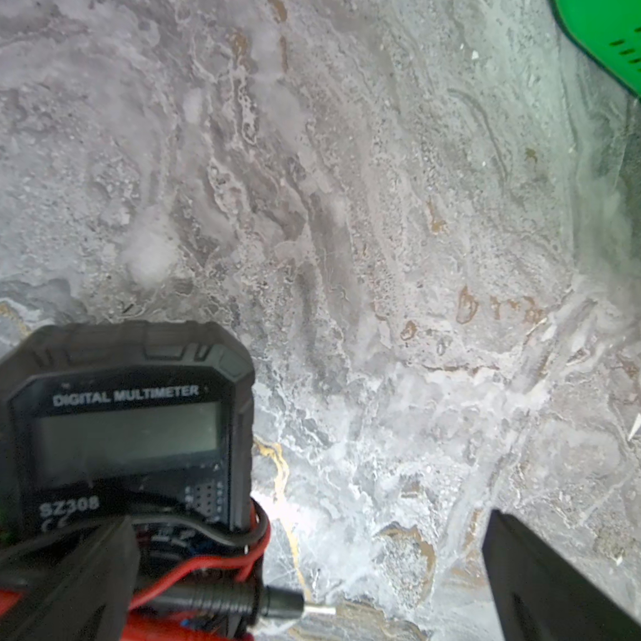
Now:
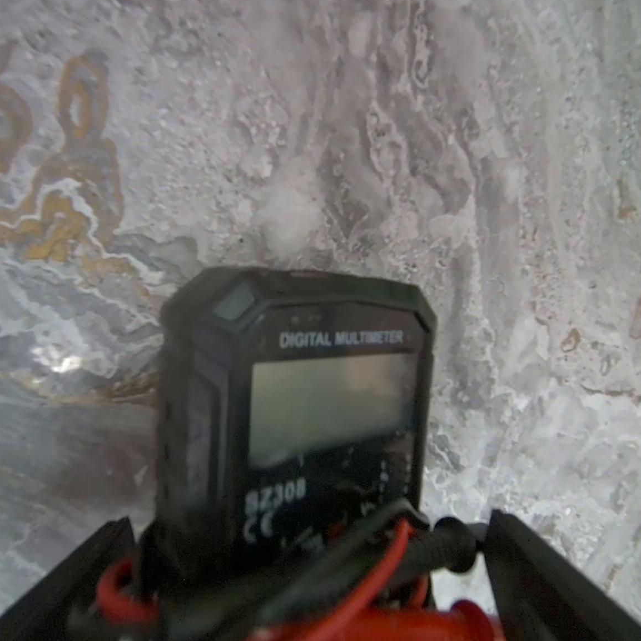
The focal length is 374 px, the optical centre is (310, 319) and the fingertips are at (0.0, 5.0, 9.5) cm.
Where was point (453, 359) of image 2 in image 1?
[310, 356]
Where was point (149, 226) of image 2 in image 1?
[24, 273]
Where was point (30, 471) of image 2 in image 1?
out of view
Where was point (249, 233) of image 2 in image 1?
[115, 271]
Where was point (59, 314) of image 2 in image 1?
out of view
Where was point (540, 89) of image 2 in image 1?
[352, 137]
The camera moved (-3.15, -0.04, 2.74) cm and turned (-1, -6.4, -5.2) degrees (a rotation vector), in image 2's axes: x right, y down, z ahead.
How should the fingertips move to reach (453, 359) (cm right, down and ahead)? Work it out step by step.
Same point in image 1: (310, 356)
Lens distortion: small
With the camera's turn undone = (310, 356) rotated by (1, 6.4, 5.2) degrees = (349, 351)
Shift in x = 349 - 453 = -104 px
Pixels from centre = 349 - 310 = 39 px
Depth = (focal length · move right - pixels from centre · move ahead) / shift = (374 · (-3.15) - 39 · 2.74) / (-104) = (-1178.1 - 106.86) / (-104) = -1284.96 / (-104) = 12.4 cm
Right of the camera = (x - centre x) · depth / focal length = (453 - 310) · 12.4 / 374 = 4.7 cm
Down from the camera = (y - centre y) · depth / focal length = (359 - 319) · 12.4 / 374 = 1.3 cm
Offset = (right, down, depth) - fingertips = (4.7, 1.3, 12.4) - (0.0, 5.0, 9.5) = (4.7, -3.7, 2.9) cm
If I closed now, would that point be between the fingertips? no
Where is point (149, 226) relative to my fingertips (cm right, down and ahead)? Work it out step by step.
Same point in image 1: (24, 273)
Lens distortion: small
With the camera's turn undone = (24, 273) rotated by (1, 6.4, 5.2) degrees = (90, 248)
Shift in x = 90 - 149 = -59 px
Pixels from centre = 90 - 310 = -220 px
Depth = (focal length · move right - pixels from centre · move ahead) / shift = (374 · (-3.15) - (-220) · 2.74) / (-59) = (-1178.1 - (-602.8)) / (-59) = -575.3 / (-59) = 9.8 cm
Right of the camera = (x - centre x) · depth / focal length = (149 - 310) · 9.8 / 374 = -4.2 cm
Down from the camera = (y - centre y) · depth / focal length = (226 - 319) · 9.8 / 374 = -2.4 cm
Offset = (right, down, depth) - fingertips = (-4.2, -2.4, 9.8) - (0.0, 5.0, 9.5) = (-4.2, -7.4, 0.3) cm
If I closed now, would that point be between the fingertips? no
